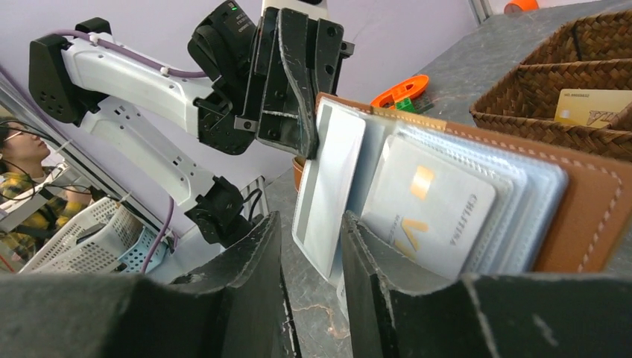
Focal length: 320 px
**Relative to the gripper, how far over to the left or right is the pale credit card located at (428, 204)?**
4.1 cm to the right

